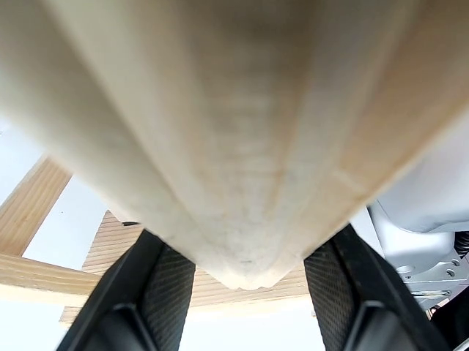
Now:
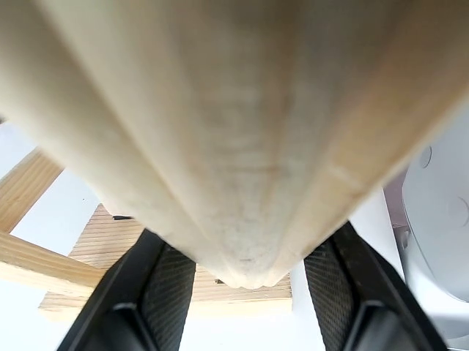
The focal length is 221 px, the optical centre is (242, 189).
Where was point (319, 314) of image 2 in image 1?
on the gripper
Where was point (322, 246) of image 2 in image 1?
on the gripper
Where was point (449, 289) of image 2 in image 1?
[401, 223]
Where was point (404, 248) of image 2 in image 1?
hidden
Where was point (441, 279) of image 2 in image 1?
[393, 217]
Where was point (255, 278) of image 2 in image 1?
on the gripper
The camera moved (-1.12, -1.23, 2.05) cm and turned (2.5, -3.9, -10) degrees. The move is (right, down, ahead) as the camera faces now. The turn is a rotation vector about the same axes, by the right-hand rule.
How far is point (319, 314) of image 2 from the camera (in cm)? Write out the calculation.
Match in image 1: it moves with the camera, so can't triangulate
Depth by eye ~ 7.5 cm
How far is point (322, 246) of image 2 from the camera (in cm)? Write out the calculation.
Match in image 1: it moves with the camera, so can't triangulate
Depth by eye ~ 6.7 cm
